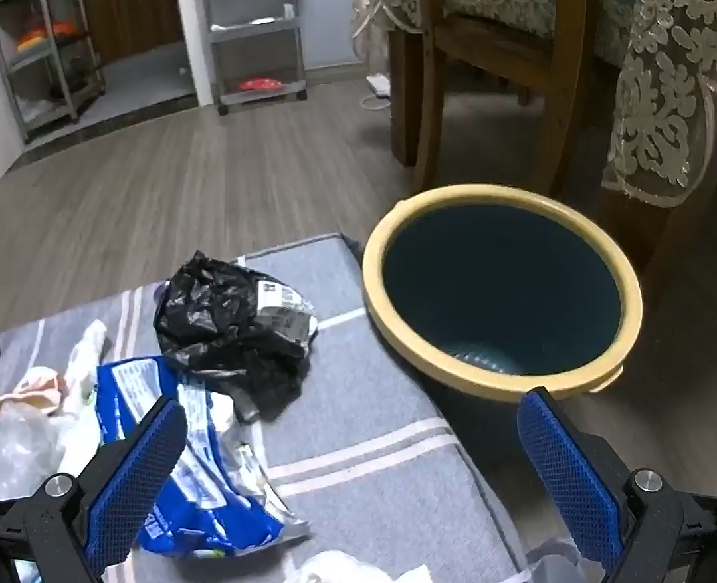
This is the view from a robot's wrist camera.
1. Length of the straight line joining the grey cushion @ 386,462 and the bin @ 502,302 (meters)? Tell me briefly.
About 0.316 metres.
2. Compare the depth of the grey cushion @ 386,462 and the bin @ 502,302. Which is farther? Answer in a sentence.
The bin is farther.
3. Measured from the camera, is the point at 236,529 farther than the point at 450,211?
No
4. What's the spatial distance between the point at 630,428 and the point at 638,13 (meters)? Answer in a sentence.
The distance is about 0.526 metres.
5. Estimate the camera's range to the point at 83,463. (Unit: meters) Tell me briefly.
Looks like 0.227 metres.
